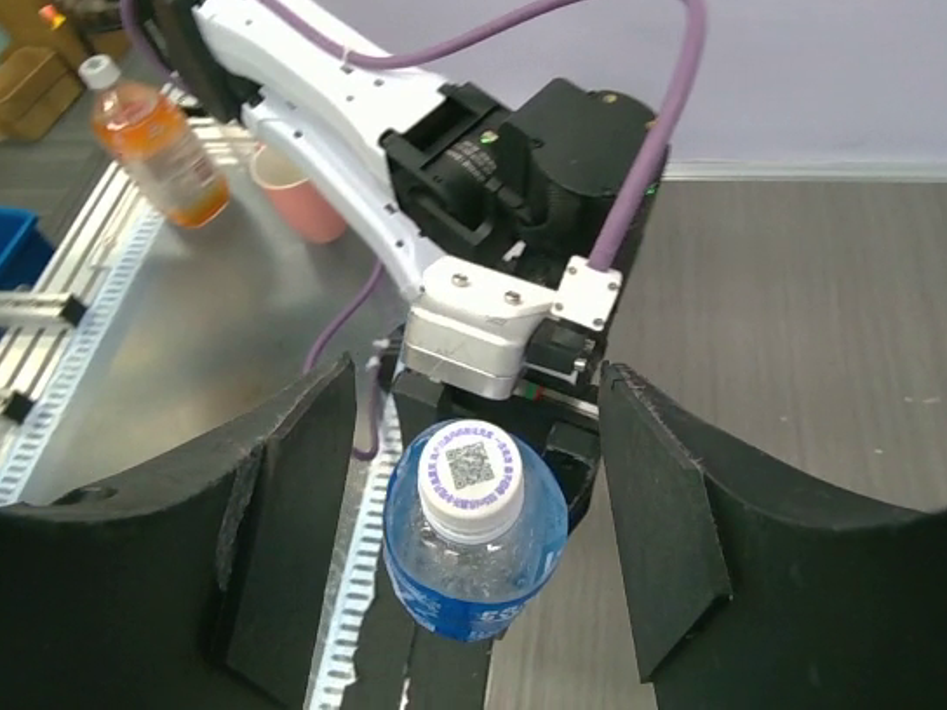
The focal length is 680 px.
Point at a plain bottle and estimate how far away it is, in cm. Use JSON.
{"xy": [474, 514], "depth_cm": 18.4}
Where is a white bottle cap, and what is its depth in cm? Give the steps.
Position in the image: (470, 467)
Edge pixels: (470, 421), (470, 543)
Span in the image = 543 − 421 = 122 px
True span ≈ 3.6 cm
Distance = focal length × true span ÷ span in the image = 680 × 3.6 ÷ 122 = 20.1 cm
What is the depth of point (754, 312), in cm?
62.4
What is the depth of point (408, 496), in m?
0.21
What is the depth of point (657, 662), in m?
0.10
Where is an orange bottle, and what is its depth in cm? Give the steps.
Position in the image: (141, 127)
Edge pixels: (87, 62), (213, 215)
Span in the image = √((213 − 87)² + (215 − 62)²) = 198 px
True span ≈ 20.0 cm
Distance = focal length × true span ÷ span in the image = 680 × 20.0 ÷ 198 = 68.7 cm
